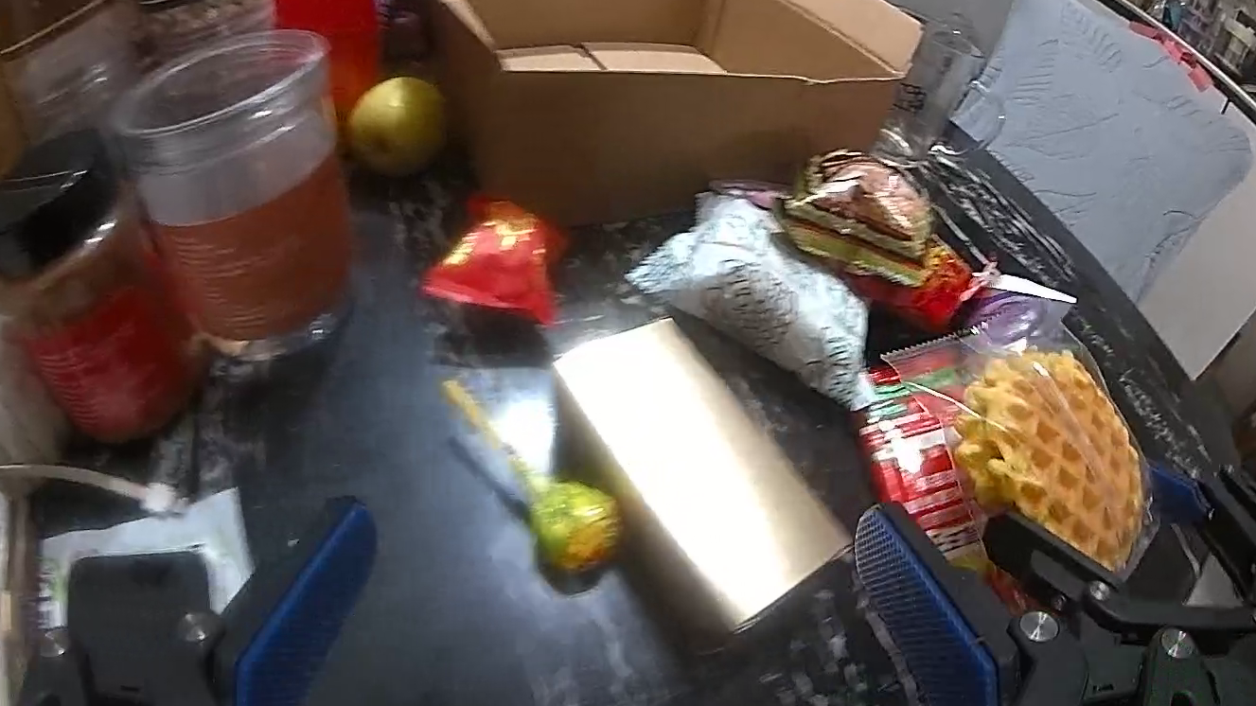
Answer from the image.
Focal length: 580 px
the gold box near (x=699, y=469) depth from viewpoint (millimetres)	164
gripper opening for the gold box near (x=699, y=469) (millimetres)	49
